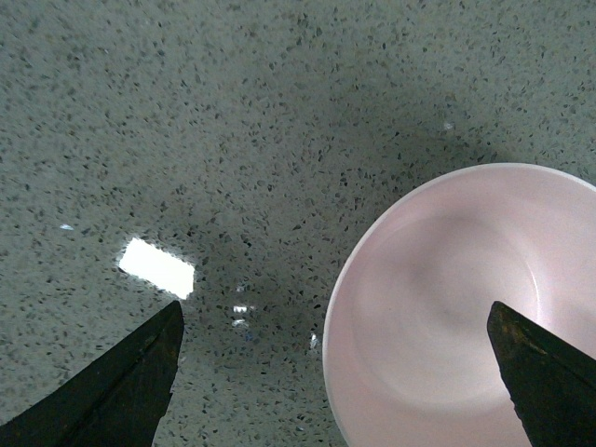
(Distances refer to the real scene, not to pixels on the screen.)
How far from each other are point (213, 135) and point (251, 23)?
0.163 feet

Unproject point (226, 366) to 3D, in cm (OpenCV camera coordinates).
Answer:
(-3.0, 5.8, 15.5)

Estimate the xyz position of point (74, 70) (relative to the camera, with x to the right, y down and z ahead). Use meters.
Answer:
(-0.092, -0.064, 0.150)

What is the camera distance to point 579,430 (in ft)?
0.236

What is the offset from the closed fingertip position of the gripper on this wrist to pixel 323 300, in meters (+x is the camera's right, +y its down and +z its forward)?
(0.003, 0.008, 0.055)

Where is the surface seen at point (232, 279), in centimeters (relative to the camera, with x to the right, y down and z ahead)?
(-2.7, 2.2, 15.4)

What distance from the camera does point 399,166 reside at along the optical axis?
0.156 metres

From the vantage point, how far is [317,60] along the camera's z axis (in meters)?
0.155

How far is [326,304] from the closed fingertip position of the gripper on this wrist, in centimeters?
5.6

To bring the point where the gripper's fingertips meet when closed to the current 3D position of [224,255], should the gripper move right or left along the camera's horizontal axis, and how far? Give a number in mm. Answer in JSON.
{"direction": "left", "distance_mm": 38}

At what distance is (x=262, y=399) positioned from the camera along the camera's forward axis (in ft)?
0.511

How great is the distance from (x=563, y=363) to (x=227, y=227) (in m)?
0.119

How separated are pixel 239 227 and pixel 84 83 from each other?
8.7 centimetres

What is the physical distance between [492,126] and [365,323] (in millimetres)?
100

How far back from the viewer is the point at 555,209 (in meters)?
0.127

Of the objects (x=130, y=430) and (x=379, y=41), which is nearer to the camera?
(x=130, y=430)

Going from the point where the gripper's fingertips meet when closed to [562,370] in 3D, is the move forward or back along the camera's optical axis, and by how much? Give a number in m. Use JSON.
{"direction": "back", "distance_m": 0.025}

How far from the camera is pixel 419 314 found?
15.5cm

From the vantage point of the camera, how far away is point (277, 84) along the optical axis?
6.07 inches

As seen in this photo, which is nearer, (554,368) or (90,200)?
(554,368)

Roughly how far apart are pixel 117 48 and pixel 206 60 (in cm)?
3.6

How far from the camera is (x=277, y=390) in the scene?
0.156 m

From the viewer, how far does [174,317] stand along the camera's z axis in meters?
0.093

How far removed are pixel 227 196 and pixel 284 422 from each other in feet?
0.321
